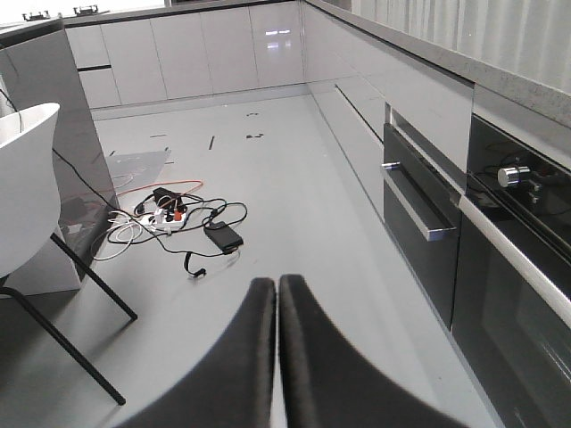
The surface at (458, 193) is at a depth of 37.0 in.
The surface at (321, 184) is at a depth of 89.4 in.
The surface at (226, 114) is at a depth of 140.7 in.
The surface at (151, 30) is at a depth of 137.8 in.
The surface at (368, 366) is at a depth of 2.9 in.
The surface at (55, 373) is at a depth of 52.5 in.
